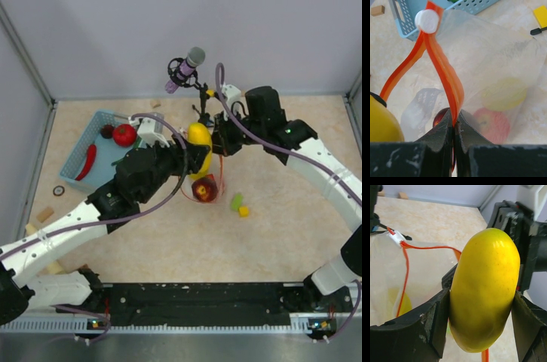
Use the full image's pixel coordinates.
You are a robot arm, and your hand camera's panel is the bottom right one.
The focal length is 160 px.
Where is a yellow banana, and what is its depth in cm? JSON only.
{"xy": [484, 288], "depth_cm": 10.8}
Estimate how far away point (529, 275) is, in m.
0.173
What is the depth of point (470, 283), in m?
0.111
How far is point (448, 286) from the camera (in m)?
0.202
